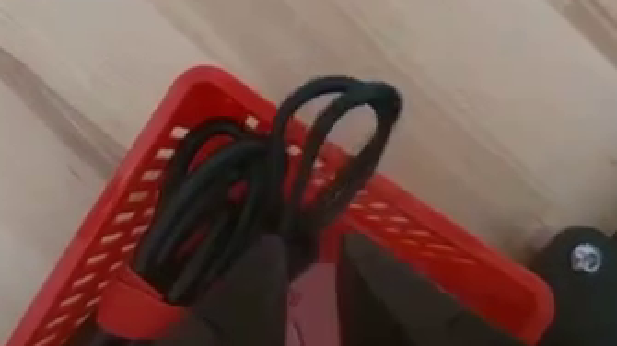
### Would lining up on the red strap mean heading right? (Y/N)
N

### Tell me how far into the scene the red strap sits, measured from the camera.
16.1 cm.

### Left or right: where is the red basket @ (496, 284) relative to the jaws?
The answer is right.

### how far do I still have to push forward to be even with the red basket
4.2 cm more.

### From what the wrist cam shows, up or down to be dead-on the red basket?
Move down in the image.

